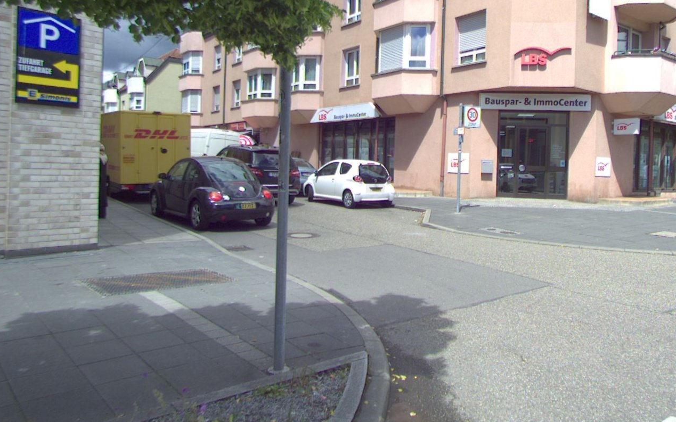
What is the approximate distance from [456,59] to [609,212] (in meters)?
7.19

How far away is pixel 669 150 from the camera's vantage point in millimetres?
20407

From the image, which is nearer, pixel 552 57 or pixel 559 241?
pixel 559 241

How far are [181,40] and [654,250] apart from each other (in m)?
9.43

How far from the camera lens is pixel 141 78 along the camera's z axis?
52186 mm

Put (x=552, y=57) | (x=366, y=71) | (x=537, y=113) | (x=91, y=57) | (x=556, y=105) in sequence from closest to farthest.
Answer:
(x=91, y=57)
(x=552, y=57)
(x=556, y=105)
(x=537, y=113)
(x=366, y=71)

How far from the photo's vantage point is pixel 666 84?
1595 cm

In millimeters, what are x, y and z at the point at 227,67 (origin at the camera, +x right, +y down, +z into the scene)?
(-7257, -9185, 34929)

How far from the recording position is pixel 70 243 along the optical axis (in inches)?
314

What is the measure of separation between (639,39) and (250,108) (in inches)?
770

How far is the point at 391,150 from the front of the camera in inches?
866

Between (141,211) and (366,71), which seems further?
(366,71)

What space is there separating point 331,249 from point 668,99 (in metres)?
14.0

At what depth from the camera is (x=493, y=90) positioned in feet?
57.2

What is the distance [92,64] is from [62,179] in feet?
5.54

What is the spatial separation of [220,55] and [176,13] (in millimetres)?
36112

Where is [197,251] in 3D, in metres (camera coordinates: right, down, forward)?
(-2.20, 0.61, 8.60)

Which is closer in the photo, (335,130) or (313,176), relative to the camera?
(313,176)

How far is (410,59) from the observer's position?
18982 mm

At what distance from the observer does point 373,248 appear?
9.41 meters

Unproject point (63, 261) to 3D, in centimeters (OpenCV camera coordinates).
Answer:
(-361, 63, 730)

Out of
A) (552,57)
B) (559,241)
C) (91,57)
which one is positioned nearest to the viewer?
(91,57)

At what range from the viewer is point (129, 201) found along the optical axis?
16.2m
